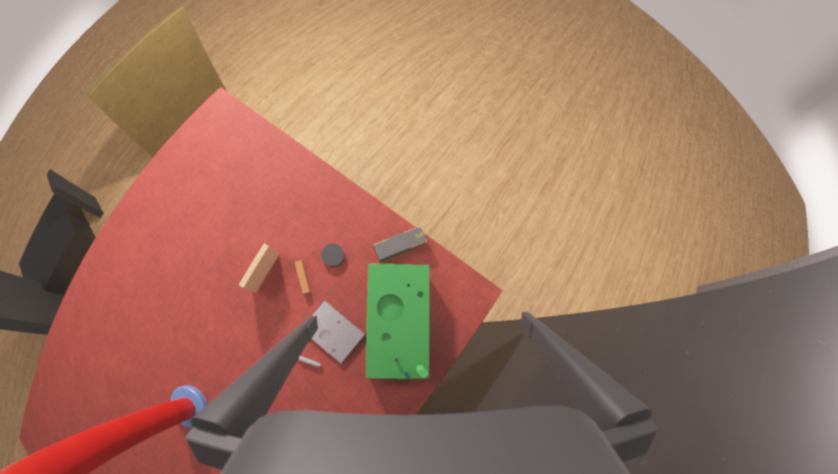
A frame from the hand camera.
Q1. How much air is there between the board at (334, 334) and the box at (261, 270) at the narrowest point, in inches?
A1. 5

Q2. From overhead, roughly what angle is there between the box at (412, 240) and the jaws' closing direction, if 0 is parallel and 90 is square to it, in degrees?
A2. 23

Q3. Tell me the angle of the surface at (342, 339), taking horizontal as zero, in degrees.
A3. 0

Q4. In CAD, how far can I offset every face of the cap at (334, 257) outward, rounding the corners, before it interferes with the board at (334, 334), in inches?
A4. 3

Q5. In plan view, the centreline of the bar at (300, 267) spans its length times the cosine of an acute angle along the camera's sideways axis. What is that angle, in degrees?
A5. 71

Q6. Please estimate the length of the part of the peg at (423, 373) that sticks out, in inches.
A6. 2

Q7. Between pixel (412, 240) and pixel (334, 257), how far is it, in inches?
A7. 6

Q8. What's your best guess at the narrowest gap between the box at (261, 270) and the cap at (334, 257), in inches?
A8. 3

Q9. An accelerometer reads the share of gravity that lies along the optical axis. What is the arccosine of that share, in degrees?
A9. 17

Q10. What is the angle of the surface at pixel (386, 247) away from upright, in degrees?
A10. 90

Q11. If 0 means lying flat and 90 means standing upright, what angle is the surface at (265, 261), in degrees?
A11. 89

